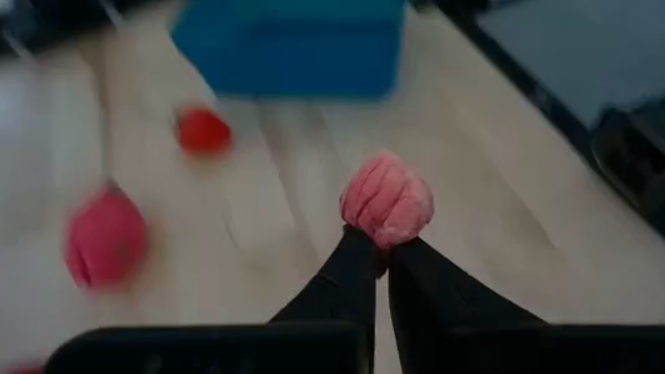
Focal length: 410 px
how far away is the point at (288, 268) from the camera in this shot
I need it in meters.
0.280

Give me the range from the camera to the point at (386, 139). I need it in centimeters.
33.0

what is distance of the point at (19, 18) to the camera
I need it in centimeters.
49.2

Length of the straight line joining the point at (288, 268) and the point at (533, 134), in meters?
0.212

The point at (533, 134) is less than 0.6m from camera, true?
yes

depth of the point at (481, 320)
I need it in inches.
2.3

